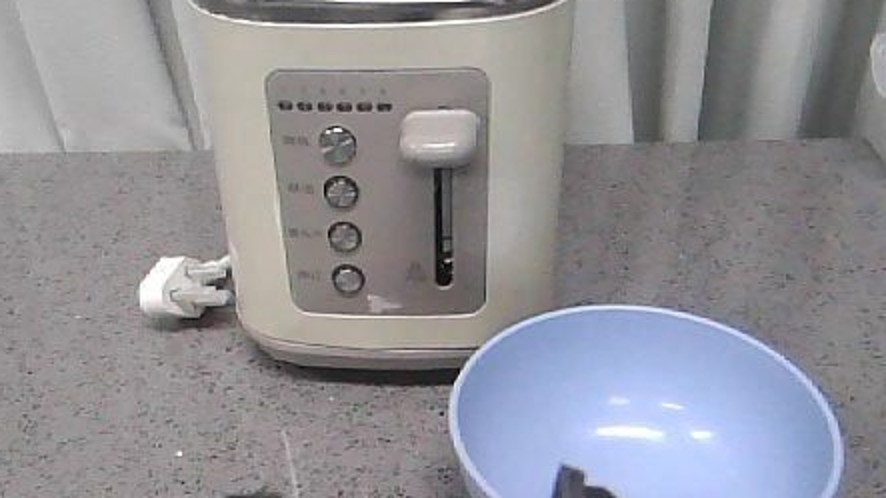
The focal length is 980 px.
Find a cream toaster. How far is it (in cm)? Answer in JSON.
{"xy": [387, 29], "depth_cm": 34.3}
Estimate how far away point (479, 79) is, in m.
0.35
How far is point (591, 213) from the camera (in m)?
0.57
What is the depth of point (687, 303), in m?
0.49
